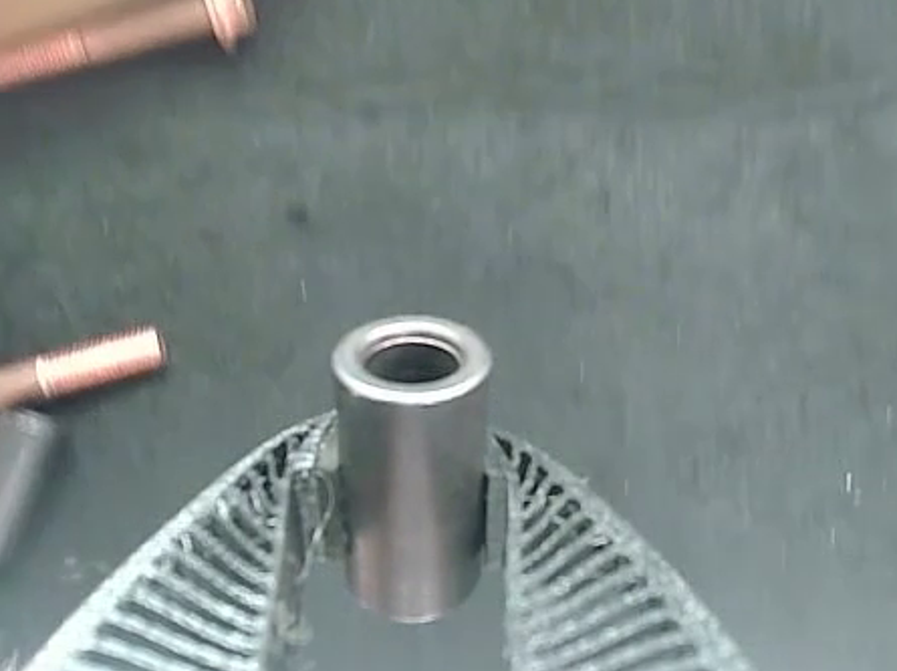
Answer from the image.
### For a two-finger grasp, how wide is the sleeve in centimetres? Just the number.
1.9

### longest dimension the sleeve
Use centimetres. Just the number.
4.1

